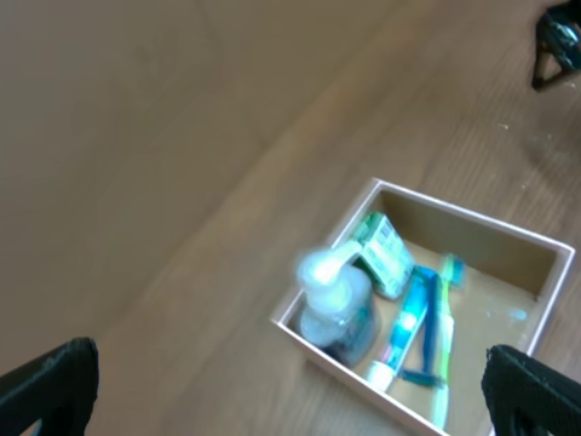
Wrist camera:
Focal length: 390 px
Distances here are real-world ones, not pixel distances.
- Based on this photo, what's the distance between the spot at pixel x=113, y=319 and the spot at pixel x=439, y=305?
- Straight line: 422 mm.
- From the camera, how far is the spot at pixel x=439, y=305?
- About 422 mm from the camera.
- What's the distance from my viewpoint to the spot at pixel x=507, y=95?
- The spot at pixel x=507, y=95 sits about 561 mm away.
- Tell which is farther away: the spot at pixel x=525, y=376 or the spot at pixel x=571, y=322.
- The farther one is the spot at pixel x=571, y=322.
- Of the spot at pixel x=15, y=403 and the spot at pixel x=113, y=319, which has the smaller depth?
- The spot at pixel x=15, y=403 is closer.
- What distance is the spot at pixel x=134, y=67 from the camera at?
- It's roughly 436 mm from the lens.
